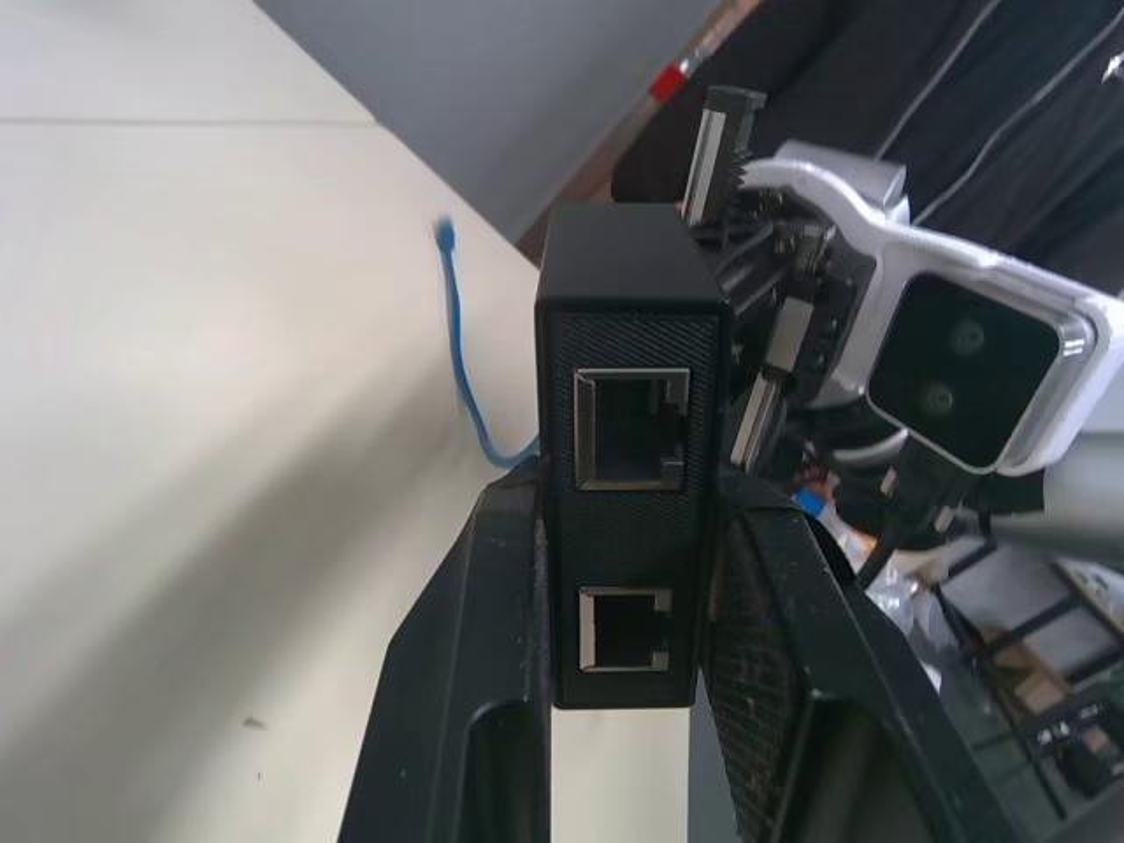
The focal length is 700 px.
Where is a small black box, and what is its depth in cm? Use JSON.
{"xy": [629, 311], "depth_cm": 7.7}
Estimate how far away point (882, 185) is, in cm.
17.6
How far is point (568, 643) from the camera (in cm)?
8.9
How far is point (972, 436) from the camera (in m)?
0.15
